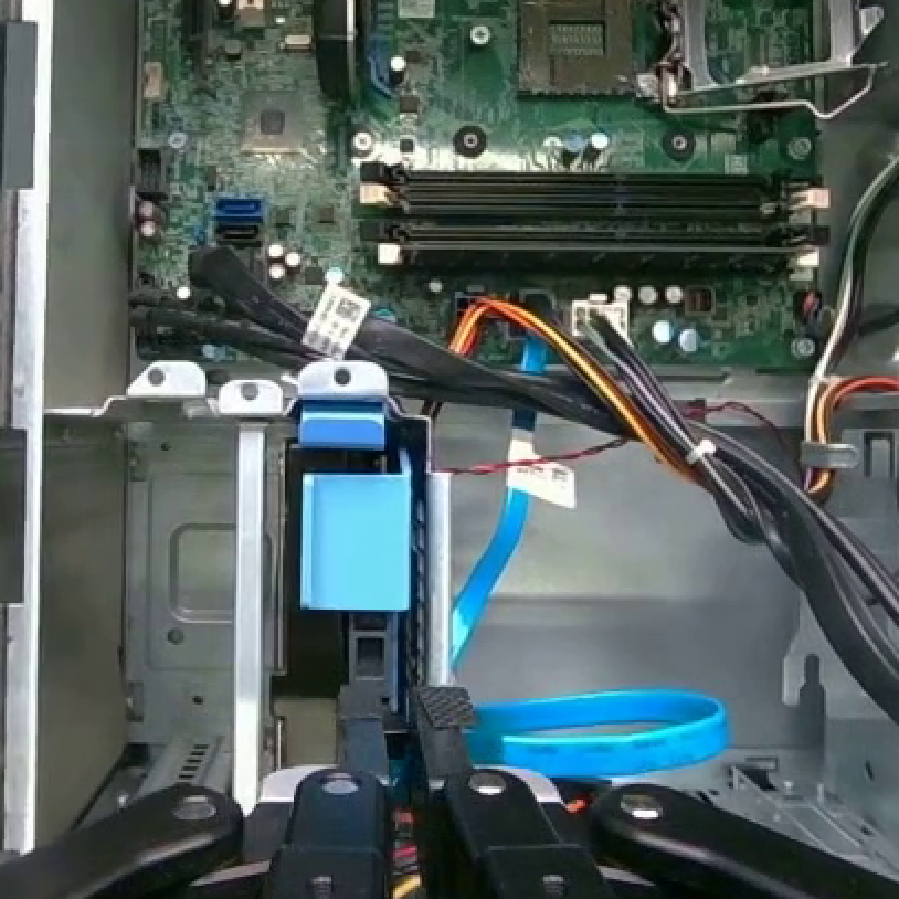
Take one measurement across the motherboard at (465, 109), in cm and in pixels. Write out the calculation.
True size ≈ 24.0 cm
Endpoints: (140, 109), (813, 109)
Size in the image = 813 − 140 = 673 px
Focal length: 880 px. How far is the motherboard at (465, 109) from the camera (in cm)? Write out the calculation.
Depth = focal length × true size ÷ size in the image = 880 × 24.0 ÷ 673 = 31.4 cm
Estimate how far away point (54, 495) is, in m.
0.243
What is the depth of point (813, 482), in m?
0.288
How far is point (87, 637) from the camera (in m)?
0.267
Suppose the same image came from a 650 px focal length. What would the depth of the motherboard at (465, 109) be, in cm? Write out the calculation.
Depth = focal length × true size ÷ size in the image = 650 × 24.0 ÷ 673 = 23.2 cm
